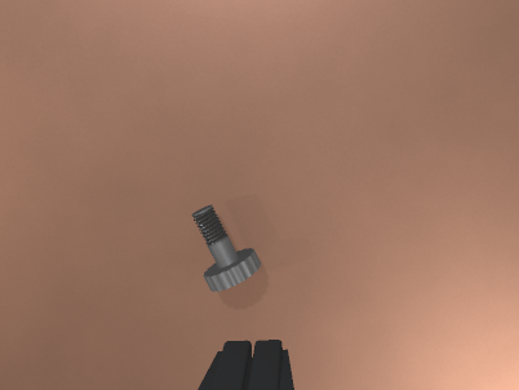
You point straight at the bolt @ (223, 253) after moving 16 mm left and 3 mm up.
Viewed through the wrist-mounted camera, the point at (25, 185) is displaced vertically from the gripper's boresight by 23 mm up.
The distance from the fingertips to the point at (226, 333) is 90 mm.
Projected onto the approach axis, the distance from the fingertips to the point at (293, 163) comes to 82 mm.
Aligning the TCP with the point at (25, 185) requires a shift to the left.
